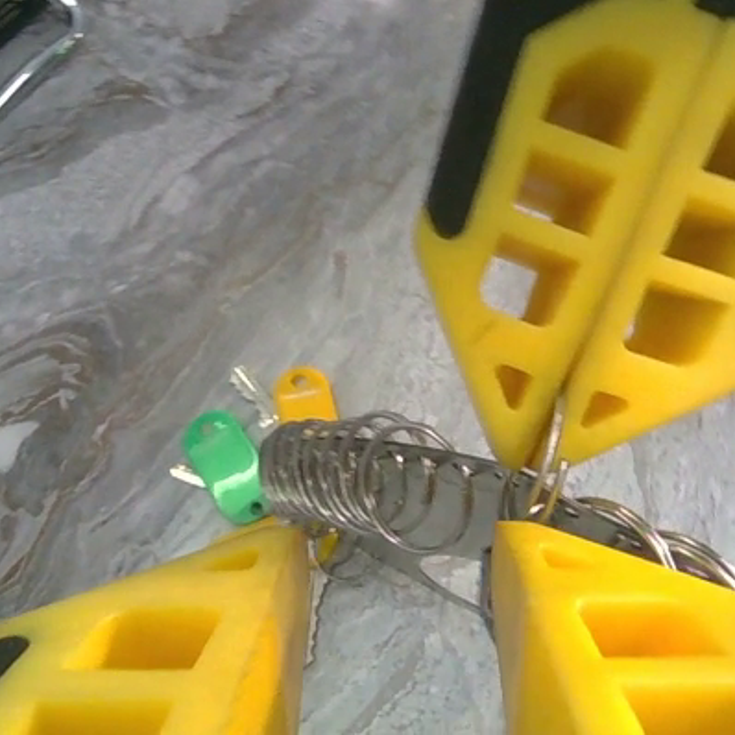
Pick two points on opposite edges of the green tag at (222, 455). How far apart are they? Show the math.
True size ~ 4.3 cm
Opposite edges: (199, 418), (261, 516)
Size in the image = sqrt((261 - 199)**2 + (516 - 418)**2) = 116 px
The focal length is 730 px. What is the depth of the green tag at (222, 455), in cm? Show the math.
Distance from the camera = focal length * true size / size in the image = 730 * 4.3 / 116 = 27.1 cm
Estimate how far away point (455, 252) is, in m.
0.093
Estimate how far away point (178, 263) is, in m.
0.323
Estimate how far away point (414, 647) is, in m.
0.232
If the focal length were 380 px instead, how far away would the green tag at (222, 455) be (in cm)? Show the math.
Distance from the camera = focal length * true size / size in the image = 380 * 4.3 / 116 = 14.1 cm
